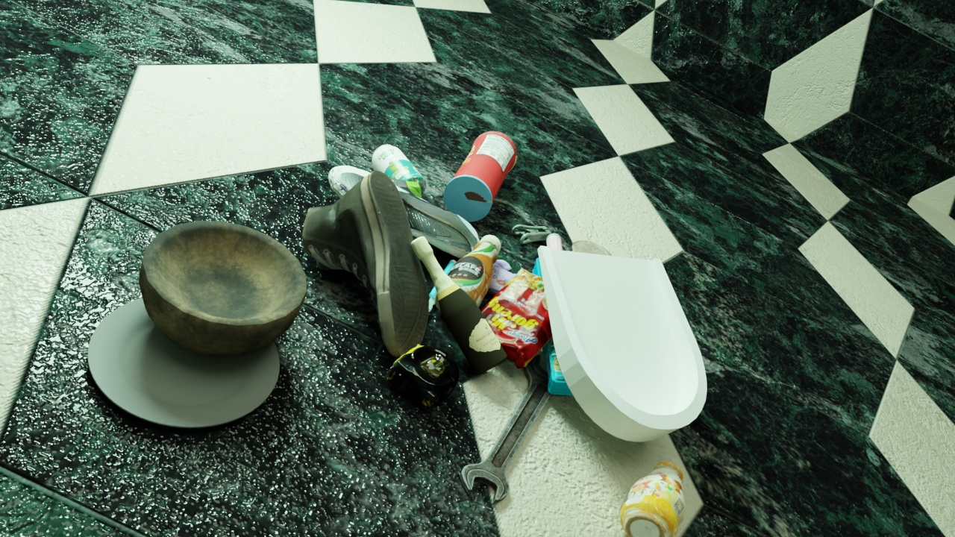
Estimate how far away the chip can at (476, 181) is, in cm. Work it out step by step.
Edge pixels: (505, 133), (459, 215)
Real size across the view: about 16.4 cm
Size in pixels = sqrt((505 - 459)^2 + (215 - 133)^2) = 94 px
Focal length: about 680 px
Depth = focal length * real size / size in pixels = 680 * 16.4 / 94 = 118.6 cm
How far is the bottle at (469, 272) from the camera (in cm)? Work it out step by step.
Edge pixels: (497, 237), (430, 309)
Real size across the view: about 13.7 cm
Size in pixels = sqrt((497 - 430)^2 + (309 - 237)^2) = 98 px
Depth = focal length * real size / size in pixels = 680 * 13.7 / 98 = 95.1 cm
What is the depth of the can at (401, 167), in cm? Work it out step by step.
Edge pixels: (373, 151), (424, 186)
Real size across the view: about 10.0 cm
Size in pixels = sqrt((424 - 373)^2 + (186 - 151)^2) = 62 px
Depth = focal length * real size / size in pixels = 680 * 10.0 / 62 = 109.7 cm
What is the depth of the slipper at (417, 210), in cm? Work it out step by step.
Edge pixels: (329, 173), (475, 244)
Real size across the view: about 23.8 cm
Size in pixels = sqrt((475 - 329)^2 + (244 - 173)^2) = 162 px
Depth = focal length * real size / size in pixels = 680 * 23.8 / 162 = 99.9 cm
